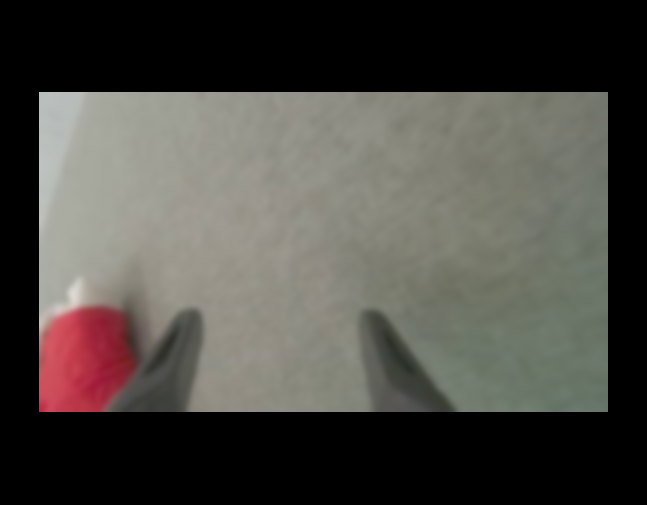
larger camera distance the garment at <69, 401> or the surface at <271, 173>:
the garment at <69, 401>
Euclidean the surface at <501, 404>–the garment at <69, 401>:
19.2 cm
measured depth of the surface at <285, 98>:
13.7 cm
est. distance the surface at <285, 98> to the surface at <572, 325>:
10.6 cm
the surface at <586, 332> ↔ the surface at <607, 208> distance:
2.5 cm
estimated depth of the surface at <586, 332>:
8.3 cm
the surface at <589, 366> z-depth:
8.3 cm
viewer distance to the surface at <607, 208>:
8.1 cm
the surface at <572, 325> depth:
8.5 cm
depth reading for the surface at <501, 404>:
9.3 cm
